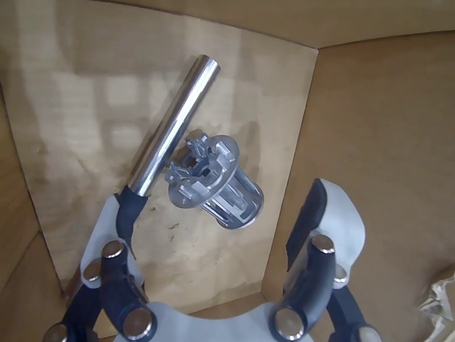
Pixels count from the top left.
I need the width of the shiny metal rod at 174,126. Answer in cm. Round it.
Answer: 2 centimetres
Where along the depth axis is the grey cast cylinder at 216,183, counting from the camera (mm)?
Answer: 131 millimetres
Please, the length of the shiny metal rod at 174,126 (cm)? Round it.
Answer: 11 centimetres
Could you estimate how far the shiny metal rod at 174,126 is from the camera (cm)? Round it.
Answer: 14 centimetres
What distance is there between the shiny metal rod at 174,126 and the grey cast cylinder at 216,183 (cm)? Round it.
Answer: 5 centimetres
